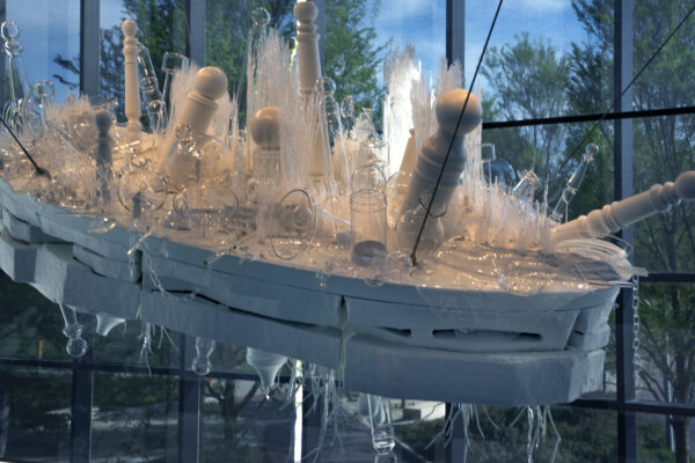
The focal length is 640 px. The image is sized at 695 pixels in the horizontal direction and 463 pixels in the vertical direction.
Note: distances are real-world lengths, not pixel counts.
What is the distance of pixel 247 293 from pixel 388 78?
620 millimetres

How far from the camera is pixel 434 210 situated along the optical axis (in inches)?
41.1

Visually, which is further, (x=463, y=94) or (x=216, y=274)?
(x=216, y=274)

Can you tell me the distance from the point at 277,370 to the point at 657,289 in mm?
3366

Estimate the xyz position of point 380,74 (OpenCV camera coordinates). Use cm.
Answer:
(26, -122, 499)

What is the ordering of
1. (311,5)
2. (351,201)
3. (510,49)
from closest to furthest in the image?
1. (351,201)
2. (311,5)
3. (510,49)

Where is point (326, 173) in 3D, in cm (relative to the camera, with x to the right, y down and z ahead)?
(-5, -13, 137)

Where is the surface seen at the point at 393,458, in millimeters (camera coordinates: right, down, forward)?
(101, 505, 1425)

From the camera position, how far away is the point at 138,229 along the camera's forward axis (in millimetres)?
1312

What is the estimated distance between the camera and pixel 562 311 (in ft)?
3.40

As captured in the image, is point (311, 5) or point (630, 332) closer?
point (311, 5)

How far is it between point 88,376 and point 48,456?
1.25 feet

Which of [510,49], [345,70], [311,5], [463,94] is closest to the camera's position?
[463,94]

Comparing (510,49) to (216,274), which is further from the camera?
(510,49)

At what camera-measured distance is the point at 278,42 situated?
143 centimetres

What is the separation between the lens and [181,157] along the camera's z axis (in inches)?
55.4

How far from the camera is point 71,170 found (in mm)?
1593

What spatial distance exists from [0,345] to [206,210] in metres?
1.33

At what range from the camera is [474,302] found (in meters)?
1.01

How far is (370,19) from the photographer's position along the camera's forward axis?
496 cm

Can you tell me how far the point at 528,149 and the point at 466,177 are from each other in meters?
3.14

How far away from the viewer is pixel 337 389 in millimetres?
1358

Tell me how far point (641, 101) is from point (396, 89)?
10.8ft
